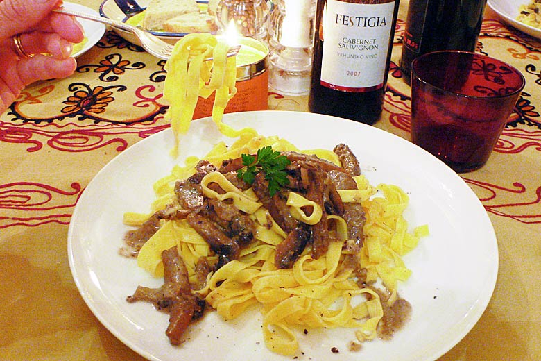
Q1. Find the depth of the tagliatelle pasta at (307, 275). Report lengths in mm. Answer in a sentence.
A1. The tagliatelle pasta at (307, 275) sits about 483 millimetres away.

Q2. Find the depth of the parsley garnish at (267, 166). Report lengths in mm. Answer in a sentence.
A2. The parsley garnish at (267, 166) sits about 485 millimetres away.

Q3. Find the depth of the spot at (378, 298). Report lengths in mm. Answer in a sentence.
A3. The spot at (378, 298) sits about 454 millimetres away.

Q4. Find the depth of the metal fork at (140, 33). Report lengths in mm. Answer in a sentence.
A4. The metal fork at (140, 33) sits about 561 millimetres away.

Q5. Find the depth of the orange container at (245, 81). Report lengths in mm. Answer in a sentence.
A5. The orange container at (245, 81) sits about 591 millimetres away.

Q6. Find the depth of the red drinking glass at (461, 105). Report lengths in mm. Answer in a sentence.
A6. The red drinking glass at (461, 105) sits about 543 millimetres away.

